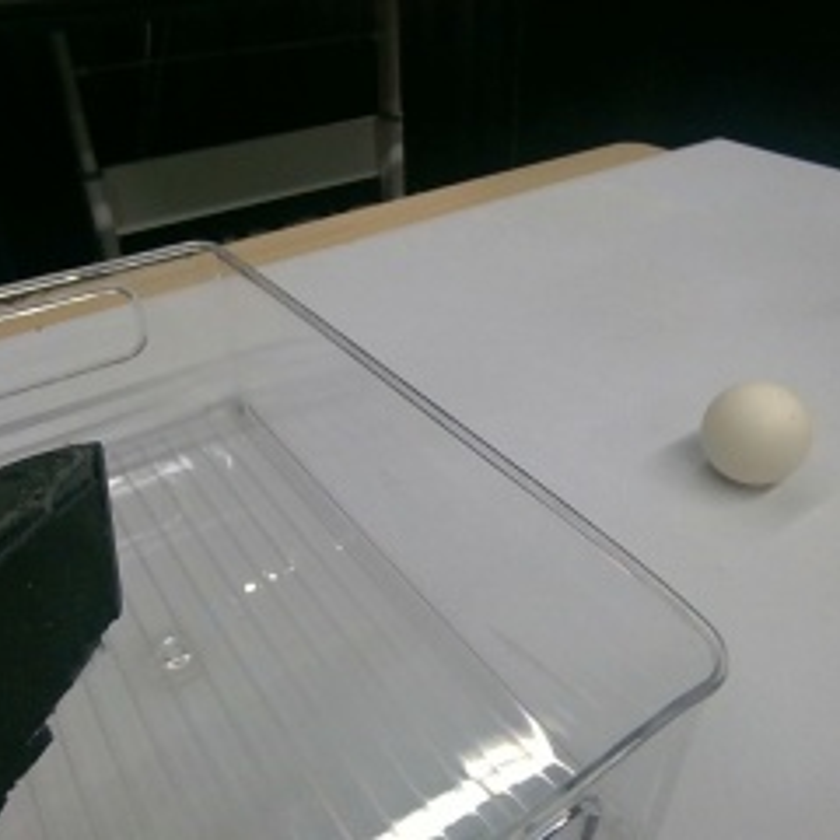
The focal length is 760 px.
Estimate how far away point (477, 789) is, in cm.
20.1
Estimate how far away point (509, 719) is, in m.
0.218
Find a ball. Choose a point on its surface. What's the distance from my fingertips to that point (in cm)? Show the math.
Where the fingertips would meet: pixel (489, 463), depth: about 11.2 cm
Ball: pixel (761, 428), depth: about 27.8 cm
Forward = object depth - fingertip depth = 27.8 - 11.2 = 16.6 cm
Right of the fingertips: about 11.6 cm
Down from the fingertips: about -0.3 cm
Straight-line distance = sqrt(forward^2 + right^2 + down^2) = sqrt(16.6^2 + 11.6^2 + (-0.3)^2) = 20.3 cm
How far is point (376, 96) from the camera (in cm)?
190.7
